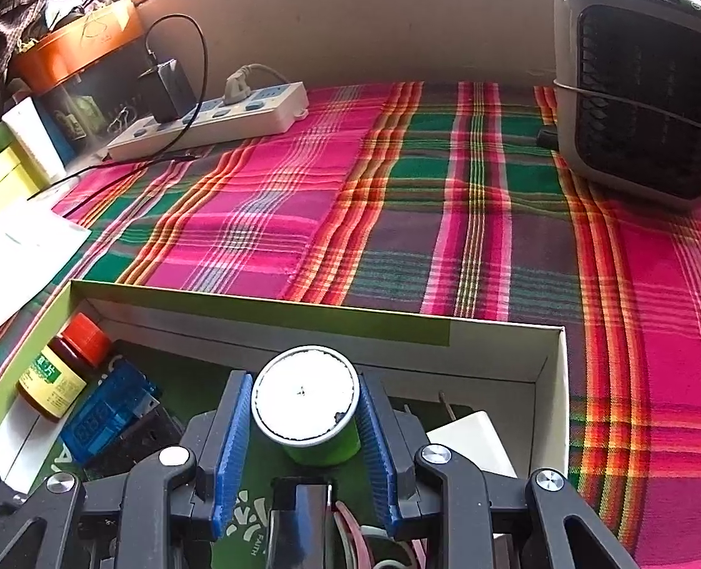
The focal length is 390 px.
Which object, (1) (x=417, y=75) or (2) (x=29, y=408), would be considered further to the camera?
(1) (x=417, y=75)

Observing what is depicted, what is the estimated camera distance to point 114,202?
32.2 cm

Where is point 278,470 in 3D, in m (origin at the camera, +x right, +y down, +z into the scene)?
(-0.025, 0.069, 0.129)

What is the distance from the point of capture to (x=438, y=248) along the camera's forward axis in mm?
194

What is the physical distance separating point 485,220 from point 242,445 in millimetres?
170

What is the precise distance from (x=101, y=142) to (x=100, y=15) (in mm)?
215

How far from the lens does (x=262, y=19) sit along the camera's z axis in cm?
41.7

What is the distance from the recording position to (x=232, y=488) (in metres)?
0.08

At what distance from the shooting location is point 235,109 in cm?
34.3

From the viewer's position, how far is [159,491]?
0.204 ft

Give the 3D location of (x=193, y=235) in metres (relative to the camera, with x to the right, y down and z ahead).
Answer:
(-0.104, -0.033, 0.240)

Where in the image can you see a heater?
[643, 89]

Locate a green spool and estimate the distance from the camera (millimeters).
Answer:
(309,416), 110 millimeters

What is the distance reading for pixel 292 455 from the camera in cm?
12.4

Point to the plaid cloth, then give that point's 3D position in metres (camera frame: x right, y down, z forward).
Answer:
[428,217], at (0.044, -0.038, 0.212)

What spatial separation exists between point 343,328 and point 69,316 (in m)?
0.17

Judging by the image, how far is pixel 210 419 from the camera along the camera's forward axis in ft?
0.30

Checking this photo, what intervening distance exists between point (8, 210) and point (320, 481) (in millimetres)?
384

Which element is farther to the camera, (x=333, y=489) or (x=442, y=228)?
(x=442, y=228)

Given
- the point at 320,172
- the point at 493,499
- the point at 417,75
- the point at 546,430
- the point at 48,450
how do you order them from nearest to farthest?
the point at 493,499 → the point at 546,430 → the point at 48,450 → the point at 320,172 → the point at 417,75
